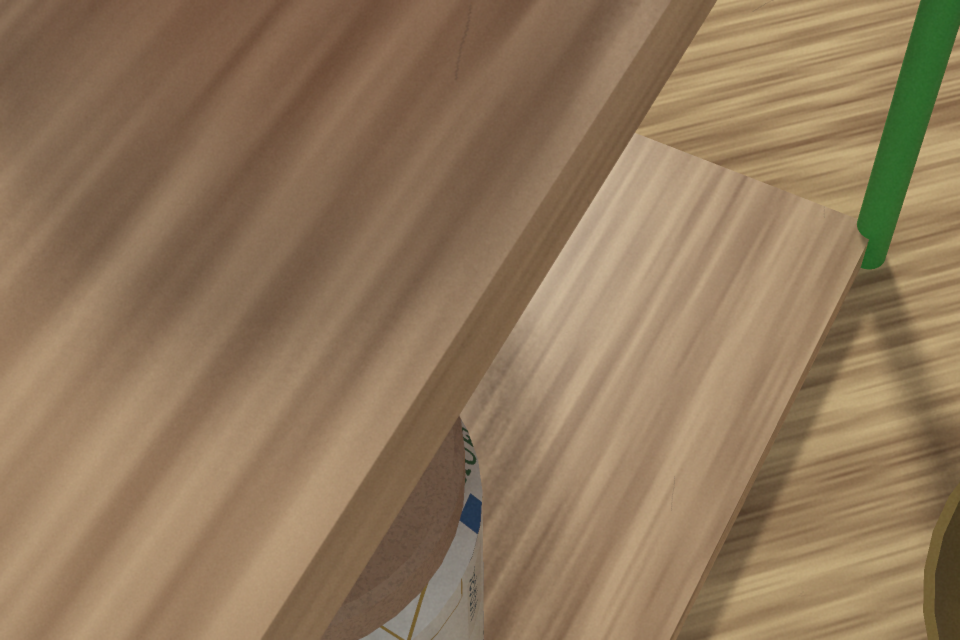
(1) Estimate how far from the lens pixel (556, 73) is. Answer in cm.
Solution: 18.9 centimetres.
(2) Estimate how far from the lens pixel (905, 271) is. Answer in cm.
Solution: 56.4 centimetres.
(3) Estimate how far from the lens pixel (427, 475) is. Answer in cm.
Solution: 33.8 centimetres.
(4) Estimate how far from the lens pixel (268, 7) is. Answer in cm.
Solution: 19.5 centimetres.
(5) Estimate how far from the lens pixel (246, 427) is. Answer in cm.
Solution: 16.3 centimetres.
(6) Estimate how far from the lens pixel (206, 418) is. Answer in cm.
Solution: 16.4 centimetres.
